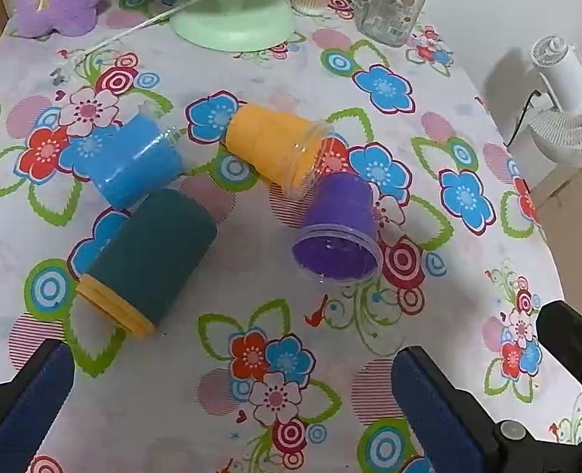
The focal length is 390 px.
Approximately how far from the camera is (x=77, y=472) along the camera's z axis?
22.4 centimetres

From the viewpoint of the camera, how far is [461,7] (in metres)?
0.613

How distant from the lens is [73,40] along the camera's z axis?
411 mm

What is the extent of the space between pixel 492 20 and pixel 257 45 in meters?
0.564

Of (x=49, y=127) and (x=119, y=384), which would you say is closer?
(x=119, y=384)

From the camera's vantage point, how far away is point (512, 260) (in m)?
0.394

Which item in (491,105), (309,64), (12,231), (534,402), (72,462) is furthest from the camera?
(491,105)

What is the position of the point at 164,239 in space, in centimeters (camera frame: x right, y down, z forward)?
(-9.2, 0.2, 26.9)

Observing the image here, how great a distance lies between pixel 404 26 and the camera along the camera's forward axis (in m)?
0.475

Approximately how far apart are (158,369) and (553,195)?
4.976 ft

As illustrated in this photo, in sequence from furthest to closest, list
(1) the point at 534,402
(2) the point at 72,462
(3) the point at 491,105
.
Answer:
(3) the point at 491,105, (1) the point at 534,402, (2) the point at 72,462

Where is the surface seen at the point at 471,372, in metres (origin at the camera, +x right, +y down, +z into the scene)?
(0.180, 0.130, 0.328)

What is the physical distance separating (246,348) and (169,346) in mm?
62

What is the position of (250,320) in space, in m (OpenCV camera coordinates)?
(-0.032, 0.069, 0.309)

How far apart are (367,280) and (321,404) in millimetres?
117

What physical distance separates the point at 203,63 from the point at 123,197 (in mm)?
226

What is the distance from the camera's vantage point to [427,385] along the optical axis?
94 millimetres

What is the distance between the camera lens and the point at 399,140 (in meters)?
0.429

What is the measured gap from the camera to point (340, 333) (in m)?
0.320

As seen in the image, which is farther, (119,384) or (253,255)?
(253,255)

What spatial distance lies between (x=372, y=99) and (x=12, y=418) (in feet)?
1.549

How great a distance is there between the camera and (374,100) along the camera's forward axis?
45.1 centimetres

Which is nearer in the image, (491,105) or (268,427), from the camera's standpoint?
(268,427)
